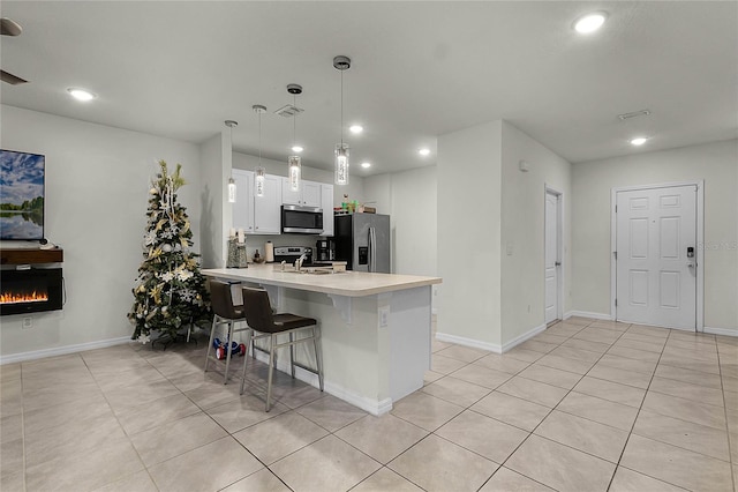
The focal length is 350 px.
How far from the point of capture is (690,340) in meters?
4.43

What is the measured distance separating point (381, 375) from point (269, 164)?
4.14 m

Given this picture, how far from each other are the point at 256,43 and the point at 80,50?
129cm

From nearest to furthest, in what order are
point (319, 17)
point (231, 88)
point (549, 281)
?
point (319, 17) < point (231, 88) < point (549, 281)

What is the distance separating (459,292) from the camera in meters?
4.23

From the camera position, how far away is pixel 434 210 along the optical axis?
6105mm

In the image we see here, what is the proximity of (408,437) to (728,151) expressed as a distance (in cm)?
556

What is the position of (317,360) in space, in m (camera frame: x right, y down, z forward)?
(-0.41, 0.92, 2.84)

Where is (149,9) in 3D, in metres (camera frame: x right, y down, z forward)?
(-1.29, -1.39, 2.07)

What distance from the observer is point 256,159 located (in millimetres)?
5434

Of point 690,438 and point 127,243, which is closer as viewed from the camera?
point 690,438

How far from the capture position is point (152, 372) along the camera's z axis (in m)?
3.30

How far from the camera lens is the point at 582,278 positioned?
580cm

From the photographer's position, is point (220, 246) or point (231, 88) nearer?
point (231, 88)

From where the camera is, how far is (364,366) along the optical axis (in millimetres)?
2566

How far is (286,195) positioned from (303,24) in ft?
10.8

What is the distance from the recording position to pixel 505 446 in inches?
82.6

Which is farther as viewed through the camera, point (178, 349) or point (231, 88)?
point (178, 349)

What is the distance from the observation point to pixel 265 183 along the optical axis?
5031 mm

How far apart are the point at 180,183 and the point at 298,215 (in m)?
1.71

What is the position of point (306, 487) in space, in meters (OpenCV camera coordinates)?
(-0.31, 1.19, 1.73)

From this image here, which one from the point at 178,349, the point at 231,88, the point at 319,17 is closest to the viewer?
the point at 319,17

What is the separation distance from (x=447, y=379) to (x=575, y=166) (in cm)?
459
